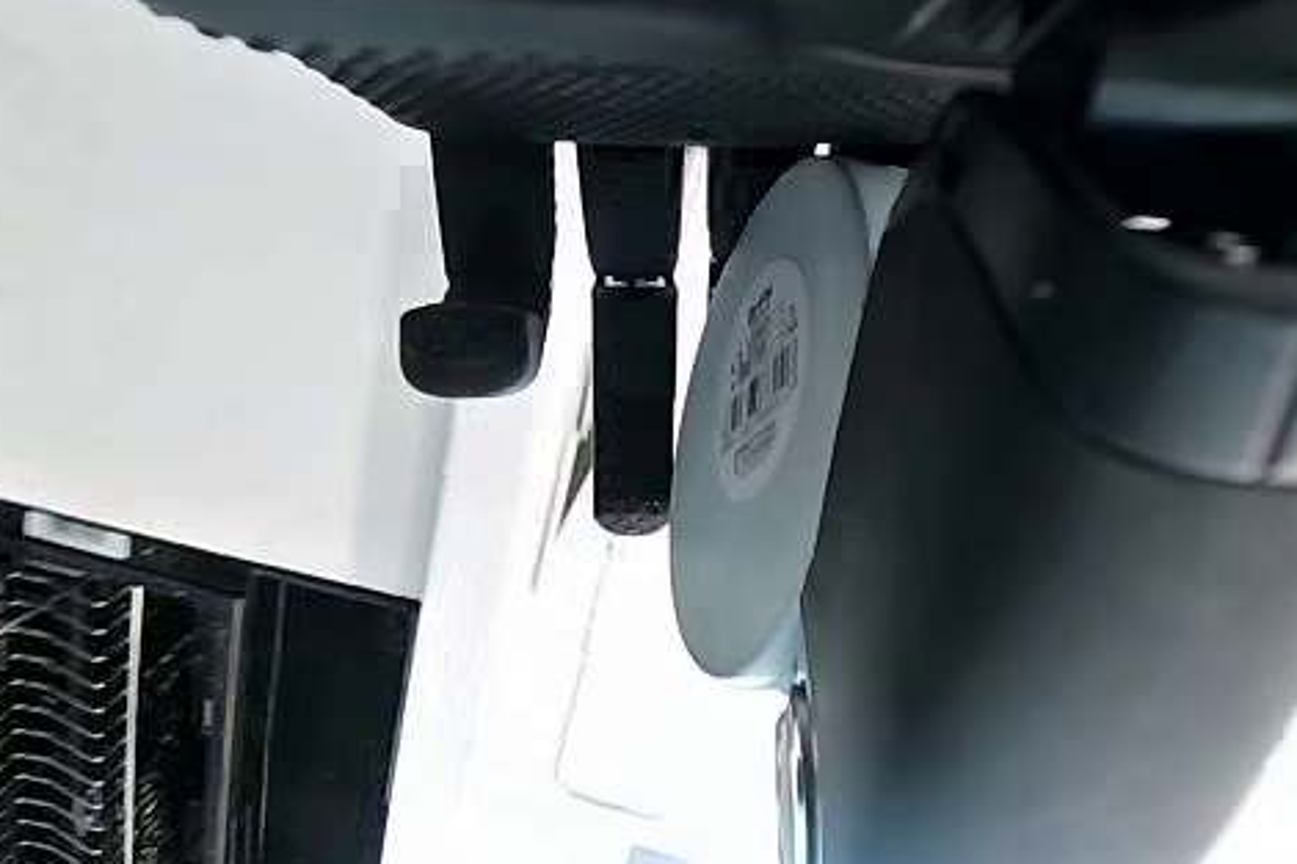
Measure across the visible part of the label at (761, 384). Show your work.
Actual span ≈ 3.0 cm
Edges: (743, 497), (783, 260)
Span in the image = √((783 - 743)² + (497 - 260)²) = 240 px
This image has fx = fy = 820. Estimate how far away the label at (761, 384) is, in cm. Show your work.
Depth = focal length · actual span / span in the image = 820 · 3.0 / 240 = 10.2 cm
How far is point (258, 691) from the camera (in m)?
0.498
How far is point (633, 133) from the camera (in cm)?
10.6
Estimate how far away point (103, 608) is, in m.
0.492
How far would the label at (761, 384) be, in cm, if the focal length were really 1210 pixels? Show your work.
Depth = focal length · actual span / span in the image = 1210 · 3.0 / 240 = 15.1 cm
